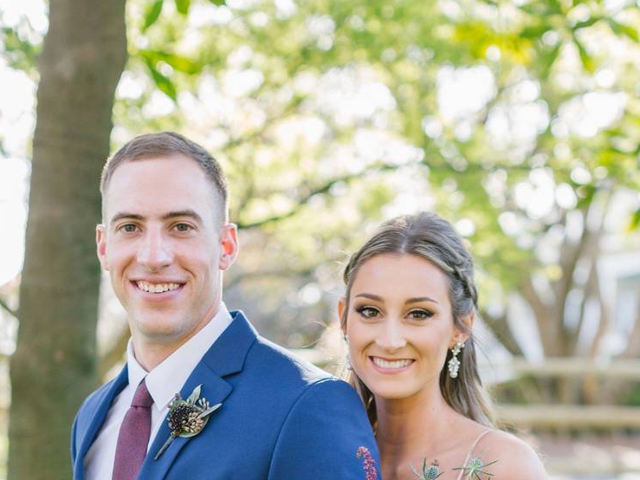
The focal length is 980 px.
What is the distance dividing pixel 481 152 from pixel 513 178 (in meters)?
0.88

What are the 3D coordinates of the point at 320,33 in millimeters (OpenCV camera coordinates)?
(0, -1732, 8200)

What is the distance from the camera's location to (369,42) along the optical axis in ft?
26.6

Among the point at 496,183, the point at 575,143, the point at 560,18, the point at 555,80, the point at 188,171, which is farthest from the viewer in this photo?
the point at 555,80

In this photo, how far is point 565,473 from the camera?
11.4 metres

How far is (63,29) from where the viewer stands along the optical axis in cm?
351

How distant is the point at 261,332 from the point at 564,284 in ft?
20.0

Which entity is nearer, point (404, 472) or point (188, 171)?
point (188, 171)

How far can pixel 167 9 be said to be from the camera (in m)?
7.55

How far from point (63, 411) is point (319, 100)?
5.37m

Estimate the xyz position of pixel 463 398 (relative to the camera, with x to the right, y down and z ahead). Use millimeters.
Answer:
(503, 554, 3439)

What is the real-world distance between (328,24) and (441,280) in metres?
5.46

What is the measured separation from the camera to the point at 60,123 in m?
3.53

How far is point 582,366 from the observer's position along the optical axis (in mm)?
11892

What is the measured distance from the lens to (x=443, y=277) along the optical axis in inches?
123

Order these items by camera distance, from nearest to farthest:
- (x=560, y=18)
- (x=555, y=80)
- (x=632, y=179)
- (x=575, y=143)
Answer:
(x=560, y=18) < (x=632, y=179) < (x=575, y=143) < (x=555, y=80)

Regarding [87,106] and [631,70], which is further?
[631,70]

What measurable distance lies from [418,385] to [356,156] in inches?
231

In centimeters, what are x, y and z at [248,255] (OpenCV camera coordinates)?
(-122, 26, 1683)

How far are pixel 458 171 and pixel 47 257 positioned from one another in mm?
4190

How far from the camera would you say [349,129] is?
873 cm

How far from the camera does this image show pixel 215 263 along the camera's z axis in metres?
2.60

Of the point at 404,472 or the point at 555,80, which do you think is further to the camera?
the point at 555,80
